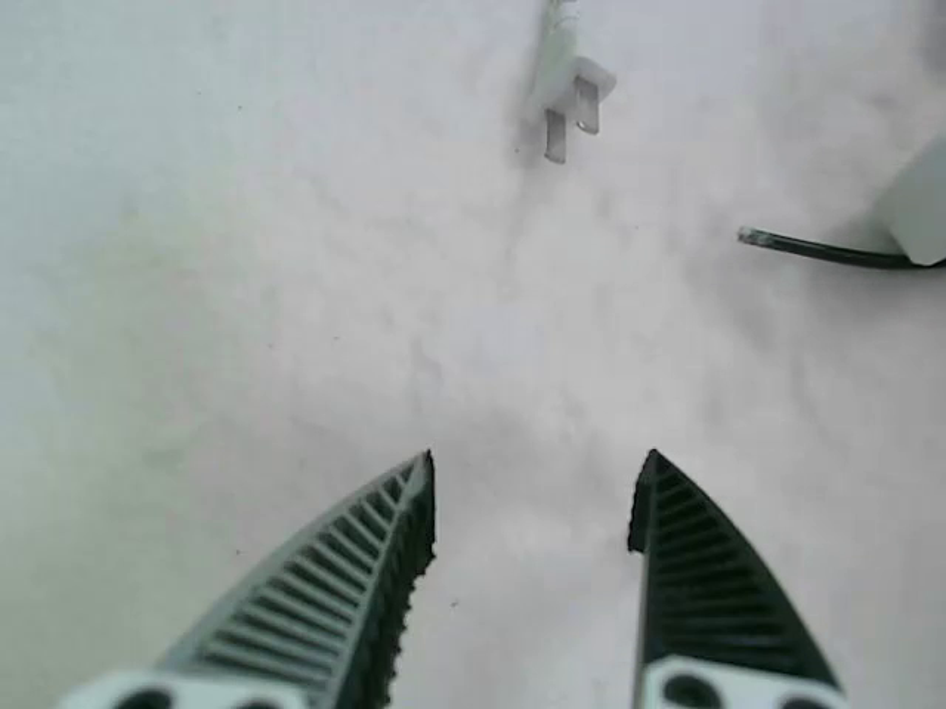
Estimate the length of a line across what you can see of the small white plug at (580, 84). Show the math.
Real size ~ 2.1 cm
Edge pixels: (530, 74), (611, 91)
Size in pixels = sqrt((611 - 530)**2 + (91 - 74)**2) = 83 px
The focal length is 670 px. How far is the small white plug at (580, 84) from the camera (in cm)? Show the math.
Depth = focal length * real size / size in pixels = 670 * 2.1 / 83 = 17.0 cm
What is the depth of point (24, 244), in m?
0.195
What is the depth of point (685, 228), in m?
0.160
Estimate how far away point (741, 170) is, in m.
0.159
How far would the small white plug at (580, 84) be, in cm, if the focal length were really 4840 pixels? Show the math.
Depth = focal length * real size / size in pixels = 4840 * 2.1 / 83 = 122.5 cm
